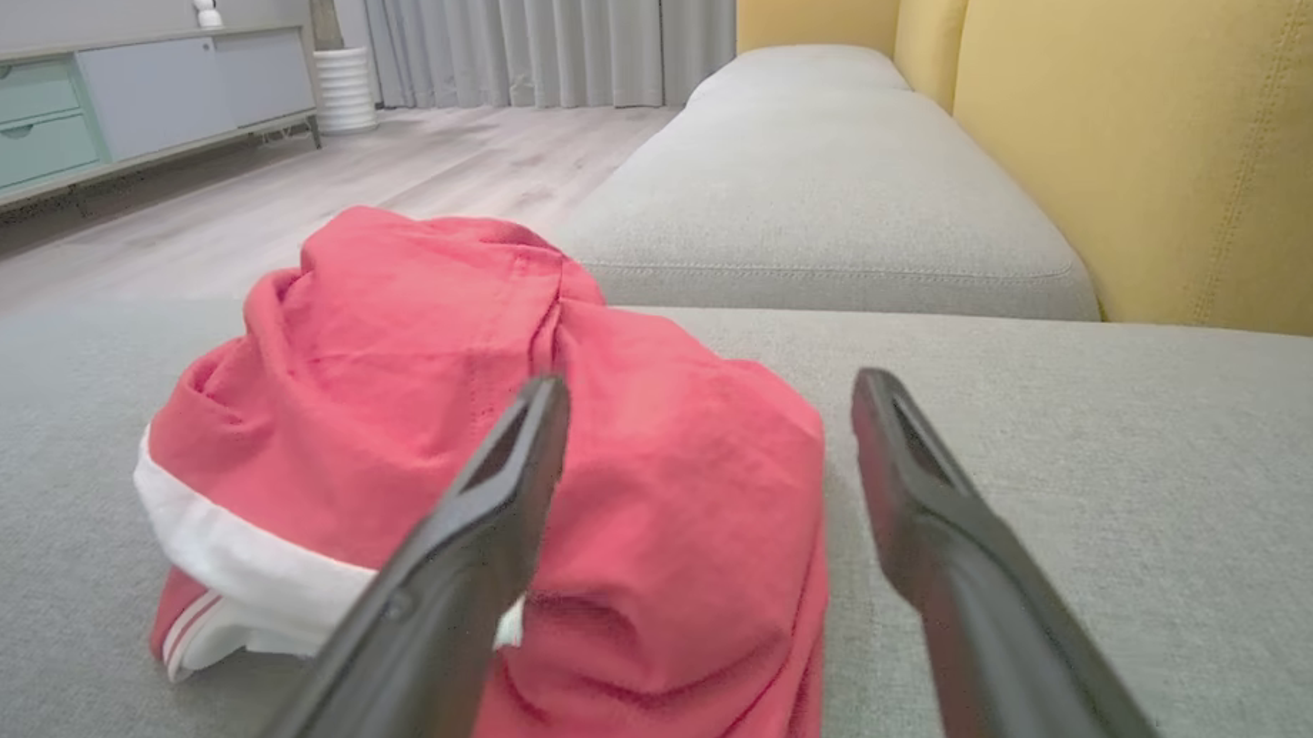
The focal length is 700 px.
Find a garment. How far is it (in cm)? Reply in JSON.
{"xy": [427, 367], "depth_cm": 20.3}
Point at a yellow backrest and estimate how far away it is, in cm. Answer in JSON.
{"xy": [1285, 53], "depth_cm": 48.0}
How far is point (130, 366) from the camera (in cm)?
41.5
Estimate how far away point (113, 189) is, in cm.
253.2
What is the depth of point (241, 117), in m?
2.645
